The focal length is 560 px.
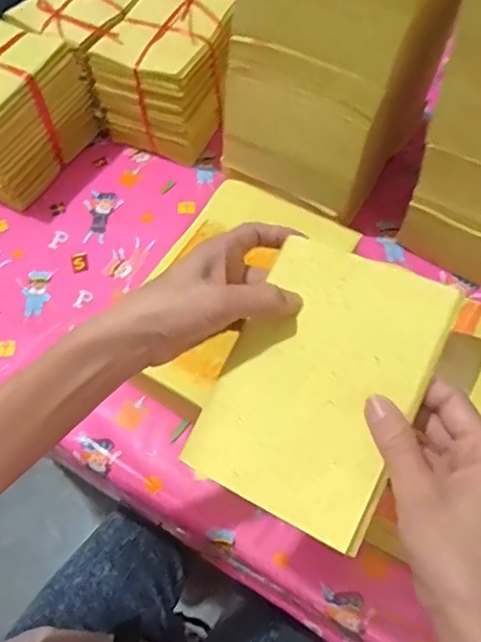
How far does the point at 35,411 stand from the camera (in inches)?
13.07

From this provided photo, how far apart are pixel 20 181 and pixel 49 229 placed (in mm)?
62

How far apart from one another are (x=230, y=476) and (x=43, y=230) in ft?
1.43

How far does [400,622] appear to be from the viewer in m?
0.44

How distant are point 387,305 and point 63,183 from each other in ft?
1.60

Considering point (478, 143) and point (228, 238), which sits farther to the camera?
point (478, 143)

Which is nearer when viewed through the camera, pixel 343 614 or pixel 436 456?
pixel 436 456

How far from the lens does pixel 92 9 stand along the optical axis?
2.184ft

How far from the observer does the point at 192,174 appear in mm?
686

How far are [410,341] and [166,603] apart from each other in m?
0.48

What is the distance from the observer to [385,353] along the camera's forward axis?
13.03 inches

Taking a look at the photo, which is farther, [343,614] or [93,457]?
[93,457]

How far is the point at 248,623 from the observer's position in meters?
0.60

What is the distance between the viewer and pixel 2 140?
0.59 metres

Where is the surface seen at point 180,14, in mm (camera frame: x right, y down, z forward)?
(-69, -354, 635)

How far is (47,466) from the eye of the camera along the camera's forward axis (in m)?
1.24

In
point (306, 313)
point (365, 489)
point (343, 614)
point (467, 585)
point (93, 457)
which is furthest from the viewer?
point (93, 457)

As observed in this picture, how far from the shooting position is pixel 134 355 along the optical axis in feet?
1.11

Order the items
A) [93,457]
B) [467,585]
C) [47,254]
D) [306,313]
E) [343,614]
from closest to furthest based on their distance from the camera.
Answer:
1. [467,585]
2. [306,313]
3. [343,614]
4. [93,457]
5. [47,254]

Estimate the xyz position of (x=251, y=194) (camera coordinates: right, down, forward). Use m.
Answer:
(0.011, -0.130, 0.574)

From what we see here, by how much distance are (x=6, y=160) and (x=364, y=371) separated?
1.565ft

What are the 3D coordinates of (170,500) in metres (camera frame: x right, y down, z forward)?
(-0.061, 0.157, 0.494)

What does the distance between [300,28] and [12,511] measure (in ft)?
3.66
